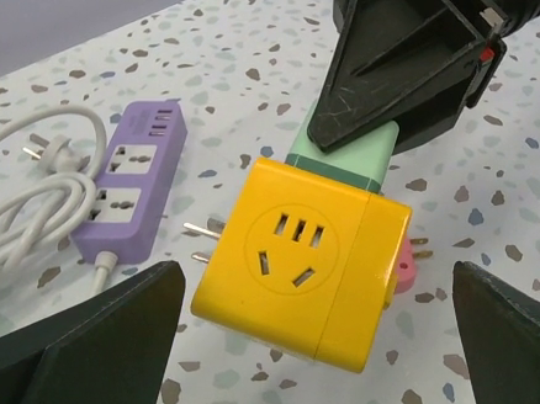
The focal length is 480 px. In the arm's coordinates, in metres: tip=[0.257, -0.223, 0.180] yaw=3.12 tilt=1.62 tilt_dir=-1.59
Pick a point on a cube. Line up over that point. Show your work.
Cube: pixel (298, 264)
Spot straight below the gripper: (317, 282)
Offset right in the image ≈ -0.006 m
Offset up in the image ≈ 0.006 m
Image right, in the arm's axes = (cos(yaw), sin(yaw)) = (cos(3.12), sin(3.12)) = (-1.000, 0.022)
Image up, in the arm's axes = (-sin(yaw), cos(yaw)) = (-0.022, -1.000)
Move = offset right × image right + offset up × image up = -0.006 × (-1.000, 0.022) + 0.006 × (-0.022, -1.000) = (0.006, -0.006) m
New position = tip + move = (0.257, -0.223) + (0.006, -0.006) = (0.263, -0.229) m
Distance to move = √(0.006² + (-0.006)²) = 0.008 m
Lined up already (within 0.02 m)? 0.008 < 0.02, so yes
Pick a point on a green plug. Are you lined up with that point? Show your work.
Green plug: pixel (342, 152)
Spot straight below the gripper: (317, 282)
Offset right in the image ≈ 0.009 m
Offset up in the image ≈ 0.062 m
Image right, in the arm's axes = (cos(yaw), sin(yaw)) = (cos(3.12), sin(3.12)) = (-1.000, 0.022)
Image up, in the arm's axes = (-sin(yaw), cos(yaw)) = (-0.022, -1.000)
Move = offset right × image right + offset up × image up = 0.009 × (-1.000, 0.022) + 0.062 × (-0.022, -1.000) = (-0.010, -0.062) m
New position = tip + move = (0.257, -0.223) + (-0.010, -0.062) = (0.247, -0.285) m
Distance to move = √((-0.010)² + (-0.062)²) = 0.063 m
Lined up (within 0.02 m)? 0.063 ≥ 0.02, so no
